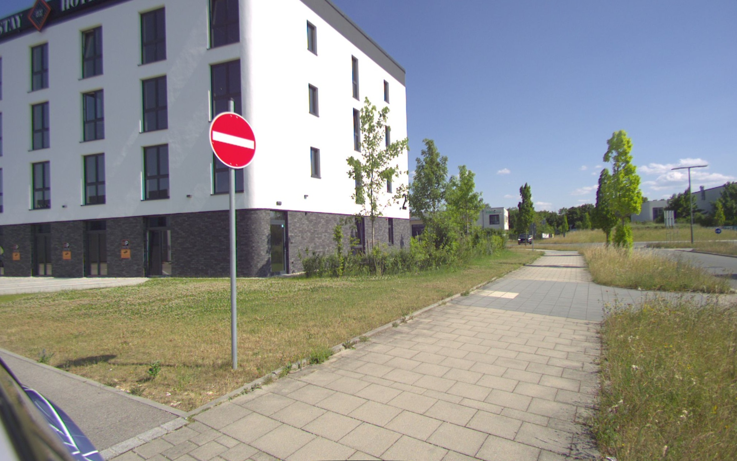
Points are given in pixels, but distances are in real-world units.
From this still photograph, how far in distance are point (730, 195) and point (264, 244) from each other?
286 ft

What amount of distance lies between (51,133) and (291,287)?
1838 cm

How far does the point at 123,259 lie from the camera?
18674mm

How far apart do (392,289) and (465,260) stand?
28.4ft

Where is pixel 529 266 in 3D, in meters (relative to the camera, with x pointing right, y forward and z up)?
(8.05, 18.46, -1.76)

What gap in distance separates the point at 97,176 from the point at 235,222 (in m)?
8.98

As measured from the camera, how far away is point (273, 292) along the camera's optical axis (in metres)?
10.3

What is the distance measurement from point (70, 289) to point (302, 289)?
10996 millimetres

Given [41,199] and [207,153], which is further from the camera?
[41,199]

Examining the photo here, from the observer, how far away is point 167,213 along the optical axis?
1775cm

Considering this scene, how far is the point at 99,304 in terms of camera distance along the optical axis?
991 cm

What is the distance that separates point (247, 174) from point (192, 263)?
473cm

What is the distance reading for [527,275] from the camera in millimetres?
14238

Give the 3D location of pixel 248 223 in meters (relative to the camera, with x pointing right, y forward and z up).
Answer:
(-4.87, 16.26, 0.23)

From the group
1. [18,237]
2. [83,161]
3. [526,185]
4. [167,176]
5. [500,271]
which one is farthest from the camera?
[526,185]

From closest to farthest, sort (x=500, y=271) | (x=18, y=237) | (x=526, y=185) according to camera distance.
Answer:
1. (x=500, y=271)
2. (x=18, y=237)
3. (x=526, y=185)

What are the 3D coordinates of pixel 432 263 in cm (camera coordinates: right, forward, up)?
(267, 1479, -128)

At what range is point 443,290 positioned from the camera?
955cm

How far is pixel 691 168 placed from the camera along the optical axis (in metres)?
34.1

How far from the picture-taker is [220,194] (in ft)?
55.4

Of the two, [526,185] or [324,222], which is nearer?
[324,222]

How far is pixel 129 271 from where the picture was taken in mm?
18463

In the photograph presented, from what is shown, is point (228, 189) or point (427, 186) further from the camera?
point (427, 186)
